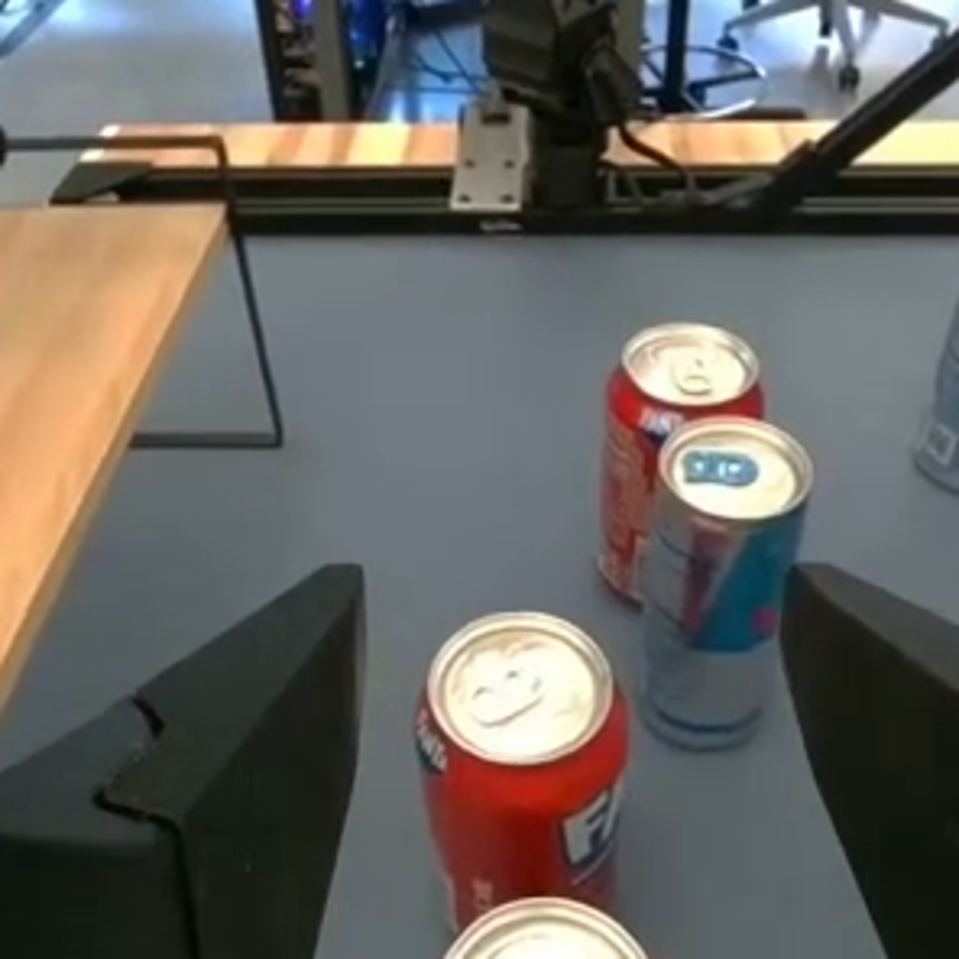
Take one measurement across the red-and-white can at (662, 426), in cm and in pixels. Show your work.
True size ≈ 10.1 cm
Edge pixels: (599, 519), (727, 332)
Size in pixels = √((727 - 599)² + (519 - 332)²) = 227 px
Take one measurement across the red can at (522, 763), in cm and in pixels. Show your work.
True size ≈ 6.1 cm
Edge pixels: (424, 777), (626, 749)
Size in pixels = √((626 - 424)² + (777 - 749)²) = 204 px
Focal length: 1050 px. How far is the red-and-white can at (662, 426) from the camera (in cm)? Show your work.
Distance = focal length · true size / size in pixels = 1050 · 10.1 / 227 = 46.7 cm
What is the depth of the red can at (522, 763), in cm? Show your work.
Distance = focal length · true size / size in pixels = 1050 · 6.1 / 204 = 31.4 cm
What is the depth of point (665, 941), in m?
0.377
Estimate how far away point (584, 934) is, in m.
0.257
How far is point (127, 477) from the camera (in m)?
0.577
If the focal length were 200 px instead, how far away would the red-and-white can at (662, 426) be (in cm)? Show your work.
Distance = focal length · true size / size in pixels = 200 · 10.1 / 227 = 8.9 cm
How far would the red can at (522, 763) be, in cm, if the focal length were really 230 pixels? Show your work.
Distance = focal length · true size / size in pixels = 230 · 6.1 / 204 = 6.9 cm
